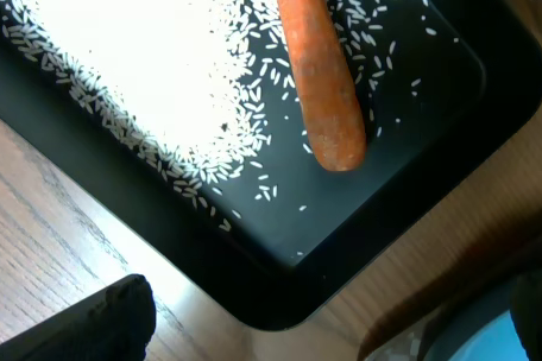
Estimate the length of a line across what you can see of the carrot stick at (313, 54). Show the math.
True size ≈ 2.4 cm
Edge pixels: (290, 60), (340, 49)
Apparent size = √((340 - 290)² + (60 - 49)²) = 51 px
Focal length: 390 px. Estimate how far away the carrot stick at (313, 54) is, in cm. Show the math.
Distance from the camera = focal length · true size / apparent size = 390 · 2.4 / 51 = 18.4 cm
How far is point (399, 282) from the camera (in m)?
0.231
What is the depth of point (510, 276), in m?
0.229
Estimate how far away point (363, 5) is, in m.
0.194
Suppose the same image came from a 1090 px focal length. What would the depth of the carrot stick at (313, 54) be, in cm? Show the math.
Distance from the camera = focal length · true size / apparent size = 1090 · 2.4 / 51 = 51.3 cm
